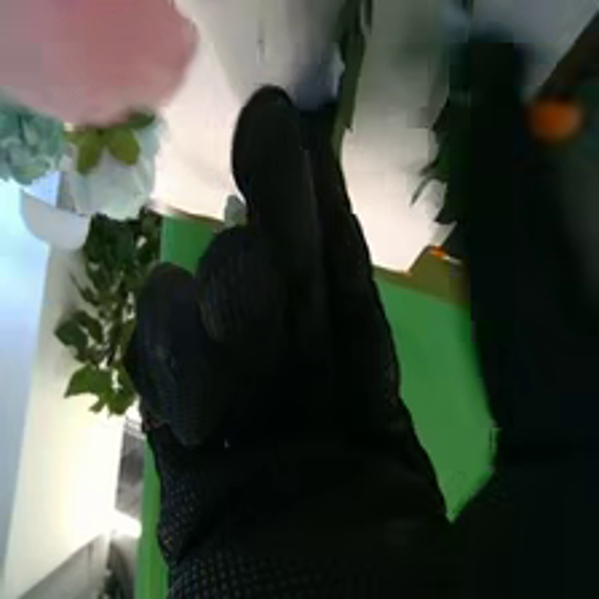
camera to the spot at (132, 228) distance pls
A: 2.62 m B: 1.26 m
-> A
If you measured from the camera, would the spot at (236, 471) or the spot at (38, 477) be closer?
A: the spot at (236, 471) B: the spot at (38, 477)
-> A
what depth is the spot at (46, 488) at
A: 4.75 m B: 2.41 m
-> B
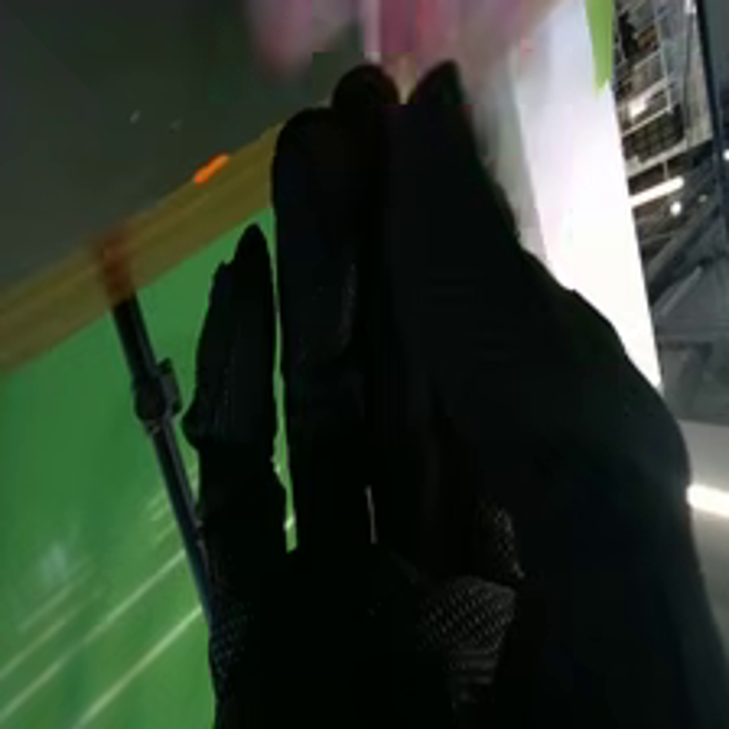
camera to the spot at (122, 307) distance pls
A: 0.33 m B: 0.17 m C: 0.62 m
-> A
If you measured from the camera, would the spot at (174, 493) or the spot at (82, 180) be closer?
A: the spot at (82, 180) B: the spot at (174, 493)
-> A
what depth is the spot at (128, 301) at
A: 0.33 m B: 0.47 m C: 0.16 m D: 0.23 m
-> A
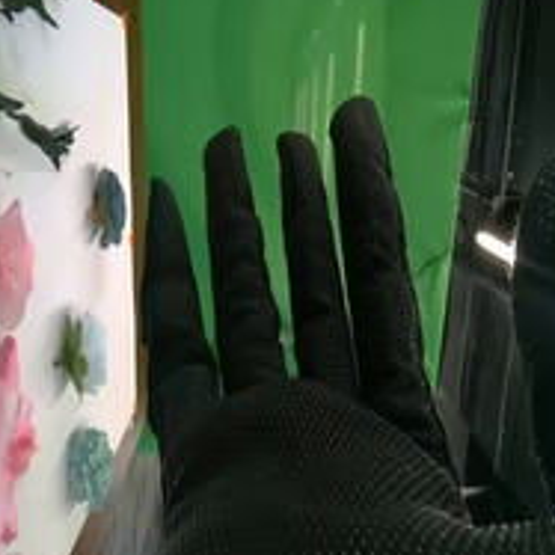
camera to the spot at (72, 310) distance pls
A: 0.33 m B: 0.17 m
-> A
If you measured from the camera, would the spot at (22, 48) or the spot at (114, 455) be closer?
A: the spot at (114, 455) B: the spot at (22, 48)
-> B
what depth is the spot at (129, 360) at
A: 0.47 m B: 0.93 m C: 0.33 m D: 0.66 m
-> A
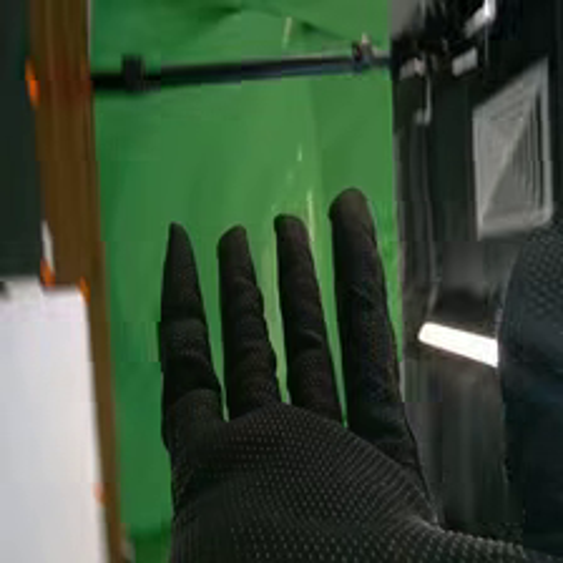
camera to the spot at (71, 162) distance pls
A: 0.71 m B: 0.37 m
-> B
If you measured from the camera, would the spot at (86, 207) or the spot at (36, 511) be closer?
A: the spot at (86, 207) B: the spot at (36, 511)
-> B
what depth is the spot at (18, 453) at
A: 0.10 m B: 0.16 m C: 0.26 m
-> C
